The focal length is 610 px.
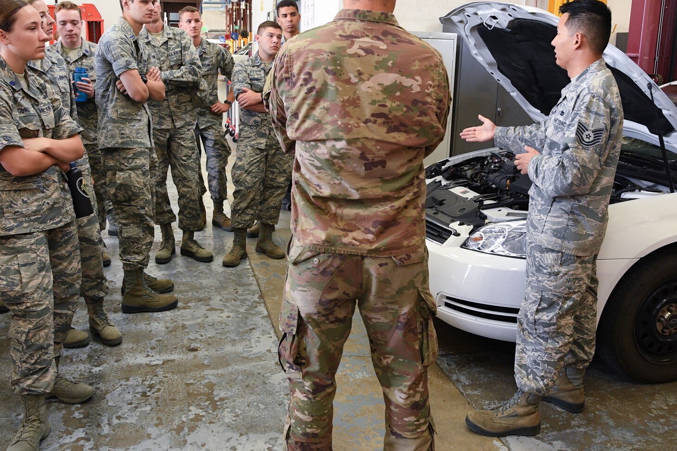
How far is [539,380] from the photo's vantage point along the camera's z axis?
2.46 metres

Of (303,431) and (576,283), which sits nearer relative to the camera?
(303,431)

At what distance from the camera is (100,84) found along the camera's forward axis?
12.2ft

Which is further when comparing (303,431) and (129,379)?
(129,379)

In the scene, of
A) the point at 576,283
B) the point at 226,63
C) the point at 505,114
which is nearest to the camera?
the point at 576,283

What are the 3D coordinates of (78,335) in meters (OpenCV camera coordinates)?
(-1.38, 0.59, 3.27)

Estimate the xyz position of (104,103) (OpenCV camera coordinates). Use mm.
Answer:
(-1420, -743, 3682)

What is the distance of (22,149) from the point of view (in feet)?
7.41

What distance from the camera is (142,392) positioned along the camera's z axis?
2810 millimetres

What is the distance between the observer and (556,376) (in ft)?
8.05

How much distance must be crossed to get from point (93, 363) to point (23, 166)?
48.5 inches

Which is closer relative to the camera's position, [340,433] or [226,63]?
[340,433]

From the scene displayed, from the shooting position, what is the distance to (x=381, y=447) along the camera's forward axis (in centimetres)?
245

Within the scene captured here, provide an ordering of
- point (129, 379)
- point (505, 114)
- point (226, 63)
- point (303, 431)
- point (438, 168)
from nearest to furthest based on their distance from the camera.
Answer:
point (303, 431) → point (129, 379) → point (438, 168) → point (226, 63) → point (505, 114)

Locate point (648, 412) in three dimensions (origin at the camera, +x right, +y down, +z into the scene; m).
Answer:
(1.37, 0.82, 2.72)

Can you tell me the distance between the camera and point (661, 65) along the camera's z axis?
5.40 m

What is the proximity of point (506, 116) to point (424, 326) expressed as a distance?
4494mm

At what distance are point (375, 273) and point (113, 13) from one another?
14.3 metres

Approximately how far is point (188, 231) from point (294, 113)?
123 inches

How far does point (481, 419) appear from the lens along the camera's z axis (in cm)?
255

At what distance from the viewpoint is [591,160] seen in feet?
7.30

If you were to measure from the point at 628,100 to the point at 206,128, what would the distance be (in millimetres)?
3498

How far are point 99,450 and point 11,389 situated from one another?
0.74 metres
